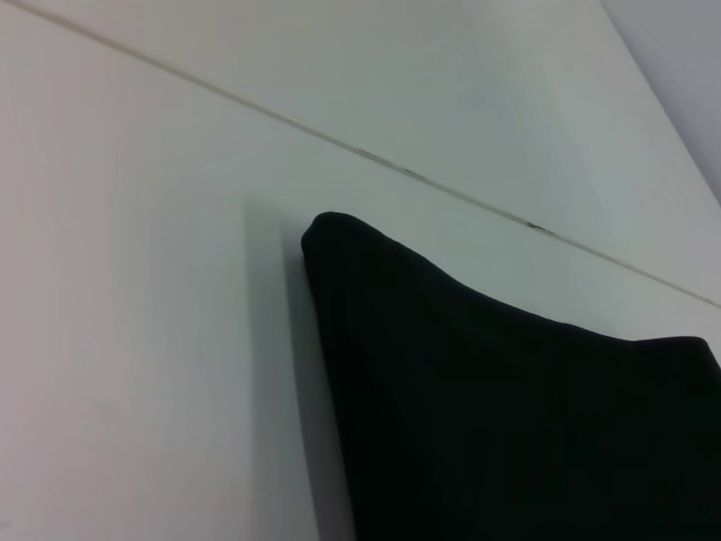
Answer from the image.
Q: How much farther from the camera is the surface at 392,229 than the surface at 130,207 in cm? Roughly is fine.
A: 10 centimetres
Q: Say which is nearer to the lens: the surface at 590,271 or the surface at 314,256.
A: the surface at 314,256
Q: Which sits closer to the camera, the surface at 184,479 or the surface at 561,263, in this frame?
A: the surface at 184,479
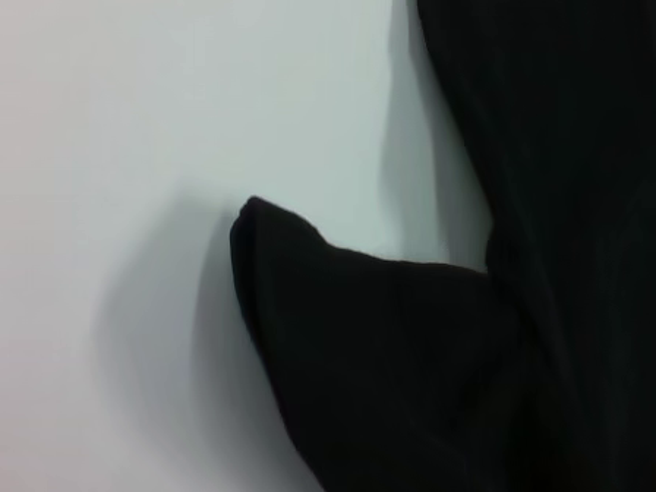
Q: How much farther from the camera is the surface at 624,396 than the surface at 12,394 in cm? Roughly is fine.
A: 7 centimetres
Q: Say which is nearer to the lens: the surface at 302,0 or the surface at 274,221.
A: the surface at 274,221
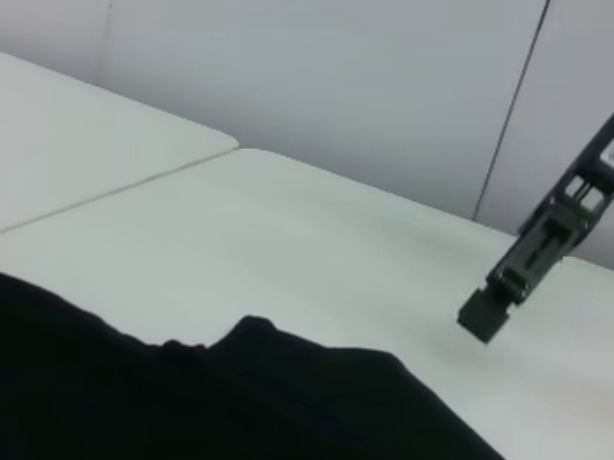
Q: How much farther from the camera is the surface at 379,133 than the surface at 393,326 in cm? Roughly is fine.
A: 29 centimetres
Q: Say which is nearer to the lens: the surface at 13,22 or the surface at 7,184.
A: the surface at 7,184
